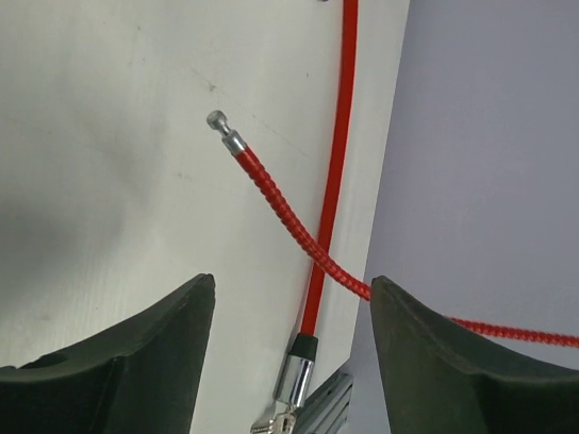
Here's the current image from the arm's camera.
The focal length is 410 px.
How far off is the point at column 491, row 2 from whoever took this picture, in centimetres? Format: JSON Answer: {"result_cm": 67.3}
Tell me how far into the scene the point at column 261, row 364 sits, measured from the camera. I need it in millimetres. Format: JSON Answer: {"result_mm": 313}
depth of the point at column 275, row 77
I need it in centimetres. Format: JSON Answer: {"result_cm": 26.8}
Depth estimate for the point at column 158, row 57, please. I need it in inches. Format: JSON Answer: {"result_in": 6.7}
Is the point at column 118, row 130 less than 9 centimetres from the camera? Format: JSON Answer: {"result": false}
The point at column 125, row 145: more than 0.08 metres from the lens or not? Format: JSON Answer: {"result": true}
